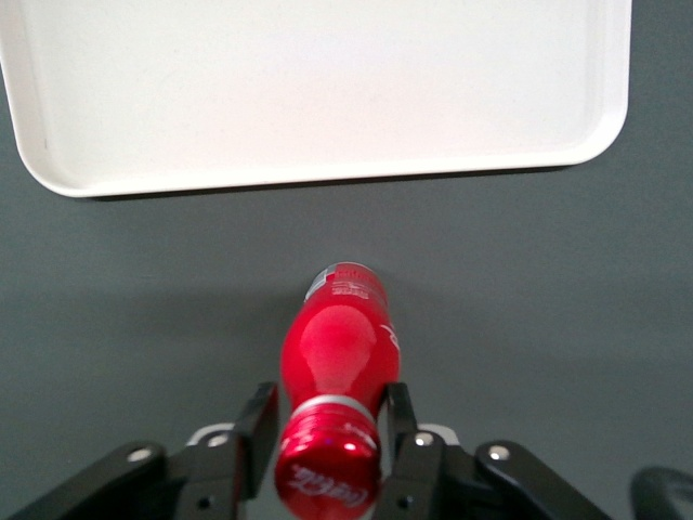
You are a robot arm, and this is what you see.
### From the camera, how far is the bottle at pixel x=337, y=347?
About 0.151 m

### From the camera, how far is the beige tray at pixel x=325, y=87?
About 0.253 m

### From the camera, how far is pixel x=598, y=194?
About 0.264 m

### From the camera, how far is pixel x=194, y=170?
About 0.260 m

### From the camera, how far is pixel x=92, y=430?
About 0.289 m

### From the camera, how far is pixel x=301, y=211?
About 0.265 m

